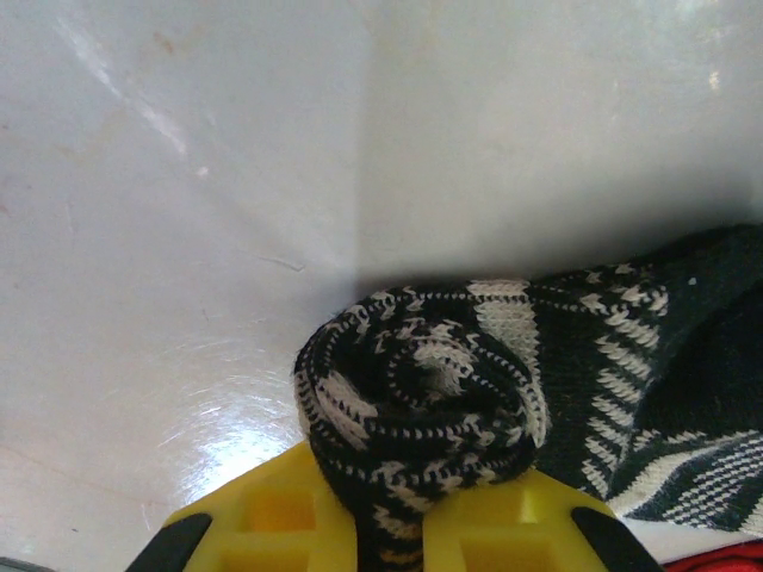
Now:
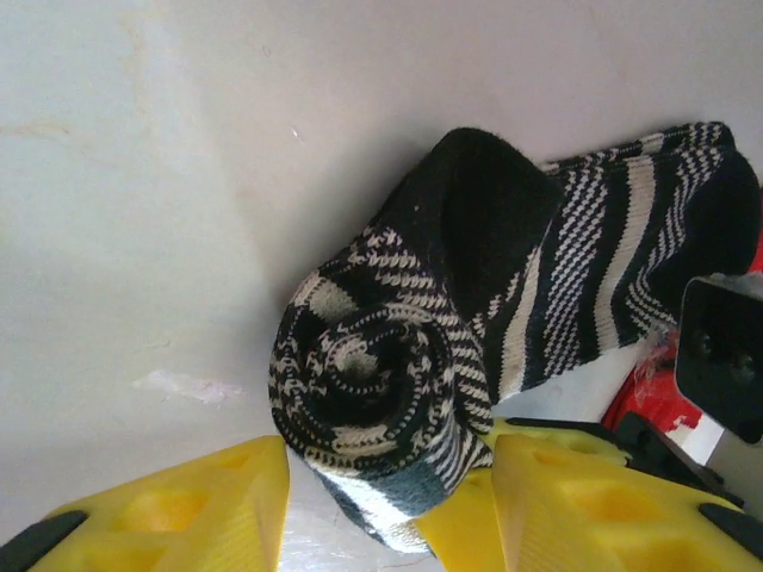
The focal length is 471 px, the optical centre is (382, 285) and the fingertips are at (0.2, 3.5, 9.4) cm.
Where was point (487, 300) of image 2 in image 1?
[682, 428]
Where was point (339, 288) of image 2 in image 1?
[532, 323]
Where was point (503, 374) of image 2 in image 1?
[623, 495]
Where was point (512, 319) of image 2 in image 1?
[681, 452]
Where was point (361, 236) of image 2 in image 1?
[612, 272]
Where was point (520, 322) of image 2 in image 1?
[684, 455]
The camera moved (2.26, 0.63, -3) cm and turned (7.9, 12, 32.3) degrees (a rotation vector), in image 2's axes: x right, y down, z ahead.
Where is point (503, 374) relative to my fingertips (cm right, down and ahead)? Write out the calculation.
Same point in image 1: (623, 495)
Lens distortion: small
With the camera's turn undone = (623, 495) rotated by (-7.9, -12, -32.3) degrees = (607, 417)
Parallax in x = 607 − 503 = 104 px
Pixels from centre = 607 − 382 = 225 px
Depth = (focal length × move right − pixels from centre × move ahead) ÷ parallax = (471 × 2.26 − 225 × (-3)) ÷ 104 = (1064.46 − (-675)) ÷ 104 = 1739.46 ÷ 104 = 16.7 cm
Right of the camera = (x − centre x) × depth ÷ focal length = (503 − 382) × 16.7 ÷ 471 = 4.3 cm
Down from the camera = (y − centre y) × depth ÷ focal length = (374 − 285) × 16.7 ÷ 471 = 3.2 cm
Offset = (right, down, depth) − fingertips = (4.3, 3.2, 16.7) − (0.2, 3.5, 9.4) = (4.1, -0.3, 7.3) cm
Is that point where the fingertips would close? no
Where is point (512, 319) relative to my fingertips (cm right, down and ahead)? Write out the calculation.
Same point in image 1: (681, 452)
Lens distortion: small
With the camera's turn undone = (681, 452) rotated by (-7.9, -12, -32.3) degrees = (622, 352)
Parallax in x = 622 − 512 = 110 px
Pixels from centre = 622 − 382 = 240 px
Depth = (focal length × move right − pixels from centre × move ahead) ÷ parallax = (471 × 2.26 − 240 × (-3)) ÷ 110 = (1064.46 − (-720)) ÷ 110 = 1784.46 ÷ 110 = 16.2 cm
Right of the camera = (x − centre x) × depth ÷ focal length = (512 − 382) × 16.2 ÷ 471 = 4.5 cm
Down from the camera = (y − centre y) × depth ÷ focal length = (319 − 285) × 16.2 ÷ 471 = 1.2 cm
Offset = (right, down, depth) − fingertips = (4.5, 1.2, 16.2) − (0.2, 3.5, 9.4) = (4.3, -2.3, 6.8) cm
Is that point where the fingertips would close? no
